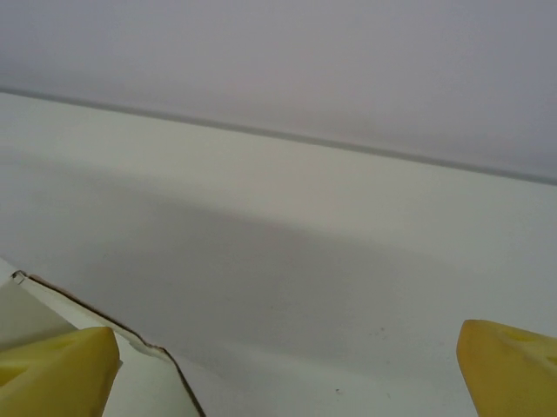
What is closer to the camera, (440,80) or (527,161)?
(440,80)

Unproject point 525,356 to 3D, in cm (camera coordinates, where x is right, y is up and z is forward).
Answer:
(5.1, -3.1, 7.0)

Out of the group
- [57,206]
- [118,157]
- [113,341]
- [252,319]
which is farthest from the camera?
[118,157]

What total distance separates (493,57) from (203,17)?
13.83 inches

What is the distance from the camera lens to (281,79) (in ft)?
1.533

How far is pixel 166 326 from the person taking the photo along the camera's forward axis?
0.320 m

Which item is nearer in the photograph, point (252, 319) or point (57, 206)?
point (252, 319)

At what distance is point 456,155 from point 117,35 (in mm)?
511

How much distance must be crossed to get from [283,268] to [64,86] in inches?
19.11

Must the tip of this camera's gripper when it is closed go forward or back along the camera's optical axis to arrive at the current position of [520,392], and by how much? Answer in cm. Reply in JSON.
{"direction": "back", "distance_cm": 2.3}

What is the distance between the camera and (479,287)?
359mm

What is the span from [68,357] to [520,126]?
52.9cm

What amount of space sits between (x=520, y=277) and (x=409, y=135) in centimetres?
23.0

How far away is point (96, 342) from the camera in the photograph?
3.37 inches

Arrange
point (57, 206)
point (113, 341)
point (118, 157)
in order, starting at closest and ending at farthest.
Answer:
point (113, 341) → point (57, 206) → point (118, 157)

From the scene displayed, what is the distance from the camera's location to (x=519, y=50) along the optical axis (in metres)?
0.373

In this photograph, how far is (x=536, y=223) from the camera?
0.420 meters

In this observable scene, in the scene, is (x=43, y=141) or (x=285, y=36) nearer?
(x=285, y=36)

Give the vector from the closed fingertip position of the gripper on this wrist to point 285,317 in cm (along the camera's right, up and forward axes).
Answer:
(0.4, -7.0, 23.6)

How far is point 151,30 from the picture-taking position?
45.4cm

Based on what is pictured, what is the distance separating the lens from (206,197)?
0.428 meters

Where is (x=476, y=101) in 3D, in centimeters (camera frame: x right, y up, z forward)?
(24.9, 13.6, 42.7)

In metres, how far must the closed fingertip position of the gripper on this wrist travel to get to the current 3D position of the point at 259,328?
0.242

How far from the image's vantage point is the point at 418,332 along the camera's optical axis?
325 mm

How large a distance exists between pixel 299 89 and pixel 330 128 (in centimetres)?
7.6

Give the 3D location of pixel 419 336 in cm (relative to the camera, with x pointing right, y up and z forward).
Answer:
(13.3, -12.3, 32.2)

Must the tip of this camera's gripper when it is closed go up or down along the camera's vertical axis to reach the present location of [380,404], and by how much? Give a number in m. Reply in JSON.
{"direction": "down", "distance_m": 0.129}
